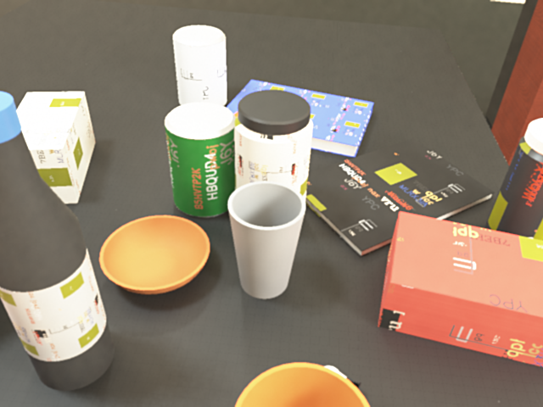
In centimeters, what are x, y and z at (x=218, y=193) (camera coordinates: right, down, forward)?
(-5.8, -1.1, 53.0)

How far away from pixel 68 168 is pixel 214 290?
0.710 ft

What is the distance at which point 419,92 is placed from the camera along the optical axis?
0.830m

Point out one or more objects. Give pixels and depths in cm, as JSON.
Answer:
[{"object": "can", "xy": [201, 158], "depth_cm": 49.6}, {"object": "box", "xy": [58, 139], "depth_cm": 52.9}, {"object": "book", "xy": [388, 190], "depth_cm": 58.7}, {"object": "jar", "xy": [541, 179], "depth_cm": 45.6}]

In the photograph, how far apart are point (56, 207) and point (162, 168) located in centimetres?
32.0

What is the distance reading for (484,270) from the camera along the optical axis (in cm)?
41.3

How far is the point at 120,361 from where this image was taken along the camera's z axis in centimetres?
40.4

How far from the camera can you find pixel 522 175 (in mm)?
470

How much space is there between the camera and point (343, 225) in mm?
533

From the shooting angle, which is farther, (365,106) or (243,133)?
(365,106)

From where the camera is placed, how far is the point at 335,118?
27.83 inches

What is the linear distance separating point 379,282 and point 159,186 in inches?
11.35

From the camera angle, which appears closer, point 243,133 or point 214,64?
point 243,133

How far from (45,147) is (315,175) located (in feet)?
1.006

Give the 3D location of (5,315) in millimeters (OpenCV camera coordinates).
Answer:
(-236, 99, 438)

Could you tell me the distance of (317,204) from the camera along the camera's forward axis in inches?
22.05

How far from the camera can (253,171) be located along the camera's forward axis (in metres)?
0.477
